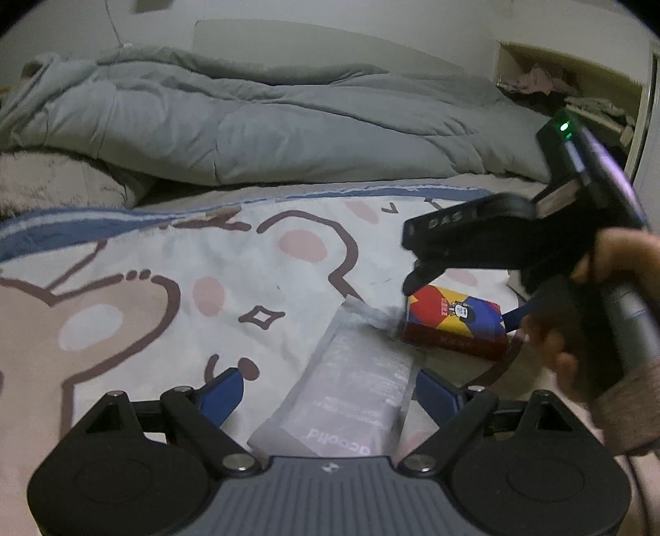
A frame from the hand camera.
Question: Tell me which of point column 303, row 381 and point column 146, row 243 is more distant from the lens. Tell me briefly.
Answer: Farther: point column 146, row 243

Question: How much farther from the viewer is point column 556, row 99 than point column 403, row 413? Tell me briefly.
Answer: Just about 717 millimeters.

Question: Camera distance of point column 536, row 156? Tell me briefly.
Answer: Somewhere near 802 millimeters.

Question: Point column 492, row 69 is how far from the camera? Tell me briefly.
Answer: 1094 millimeters from the camera.

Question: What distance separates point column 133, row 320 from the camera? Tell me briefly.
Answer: Depth: 213 millimeters.

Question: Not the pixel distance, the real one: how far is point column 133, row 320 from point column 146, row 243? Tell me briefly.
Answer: roughly 105 millimeters

